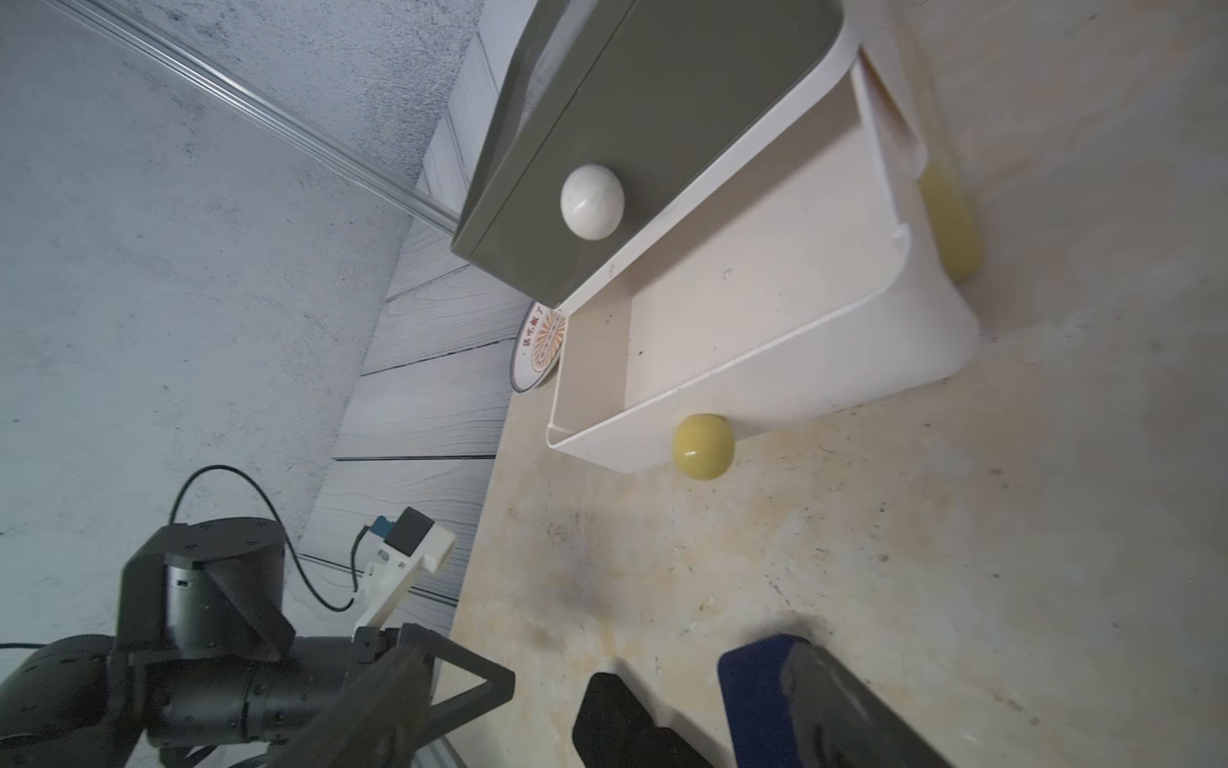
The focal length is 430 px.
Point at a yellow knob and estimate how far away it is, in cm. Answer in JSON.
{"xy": [701, 436], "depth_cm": 18.7}
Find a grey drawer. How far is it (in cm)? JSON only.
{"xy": [637, 84], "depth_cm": 16.6}
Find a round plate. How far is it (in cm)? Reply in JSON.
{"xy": [539, 342], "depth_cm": 68.2}
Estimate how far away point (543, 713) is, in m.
0.391
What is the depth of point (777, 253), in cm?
22.5
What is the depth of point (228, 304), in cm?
60.9
